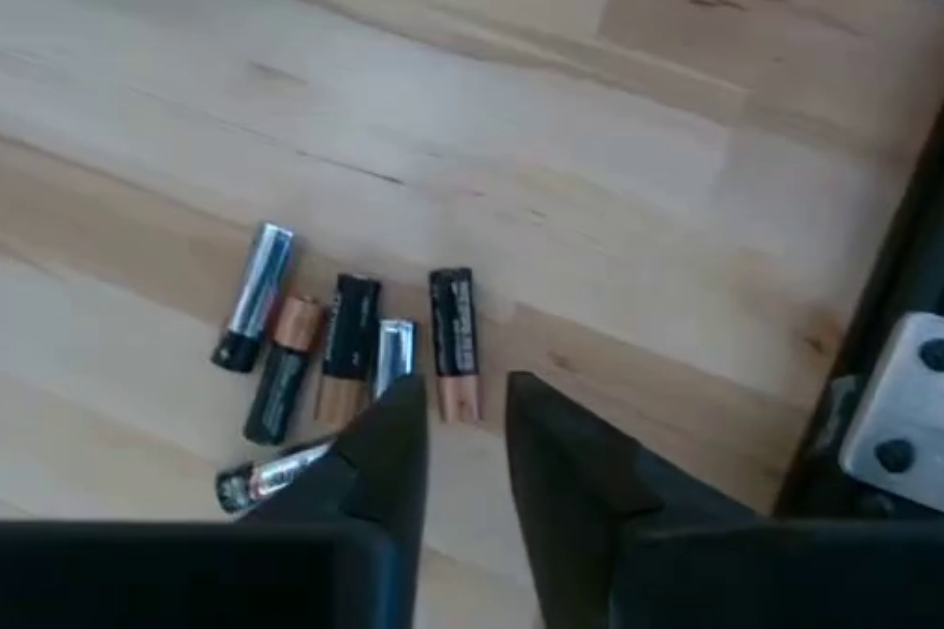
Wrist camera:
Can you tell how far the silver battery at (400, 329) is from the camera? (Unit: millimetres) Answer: 190
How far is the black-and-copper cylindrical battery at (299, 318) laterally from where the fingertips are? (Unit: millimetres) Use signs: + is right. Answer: -44
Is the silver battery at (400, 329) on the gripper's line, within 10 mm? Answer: no
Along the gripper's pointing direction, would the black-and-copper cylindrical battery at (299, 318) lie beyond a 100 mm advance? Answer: no
